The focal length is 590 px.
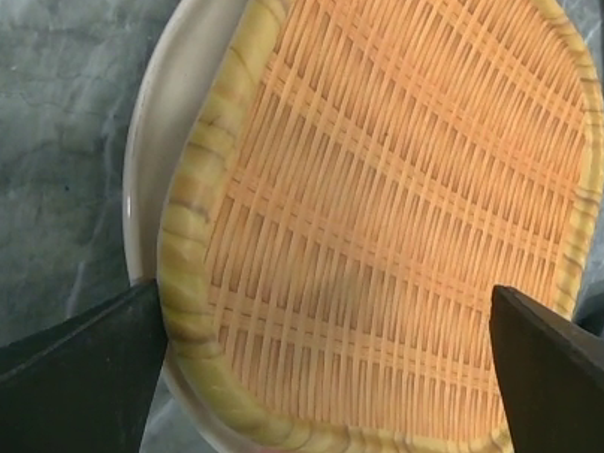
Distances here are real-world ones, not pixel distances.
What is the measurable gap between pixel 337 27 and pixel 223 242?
7.6 centimetres

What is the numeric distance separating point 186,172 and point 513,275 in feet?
0.533

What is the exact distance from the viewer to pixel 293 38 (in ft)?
0.533

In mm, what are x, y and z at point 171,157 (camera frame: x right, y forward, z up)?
(-34, 157, 18)

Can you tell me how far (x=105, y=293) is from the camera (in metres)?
0.199

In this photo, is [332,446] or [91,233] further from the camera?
[91,233]

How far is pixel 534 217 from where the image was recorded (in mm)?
253

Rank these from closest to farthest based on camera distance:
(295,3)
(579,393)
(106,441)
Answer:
1. (579,393)
2. (106,441)
3. (295,3)

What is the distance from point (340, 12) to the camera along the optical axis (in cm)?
17.7

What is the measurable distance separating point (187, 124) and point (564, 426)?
0.380 feet

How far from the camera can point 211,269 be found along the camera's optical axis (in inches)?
5.89

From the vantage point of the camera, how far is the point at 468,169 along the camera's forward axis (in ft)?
0.763

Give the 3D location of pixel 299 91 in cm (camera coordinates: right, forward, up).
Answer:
(0.0, 16.9, 3.9)

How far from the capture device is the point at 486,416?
23.3 centimetres

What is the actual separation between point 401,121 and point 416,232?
4.1 cm

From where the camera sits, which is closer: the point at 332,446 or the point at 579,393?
the point at 579,393

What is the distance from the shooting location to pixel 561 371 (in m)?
0.095

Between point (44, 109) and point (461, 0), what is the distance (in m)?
0.149

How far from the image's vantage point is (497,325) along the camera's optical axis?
0.139 m

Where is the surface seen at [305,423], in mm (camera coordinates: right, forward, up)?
(1, 167, -56)

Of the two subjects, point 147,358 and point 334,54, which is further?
point 334,54

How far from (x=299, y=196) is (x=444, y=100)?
0.266 ft

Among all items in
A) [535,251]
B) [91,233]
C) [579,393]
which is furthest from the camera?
[535,251]
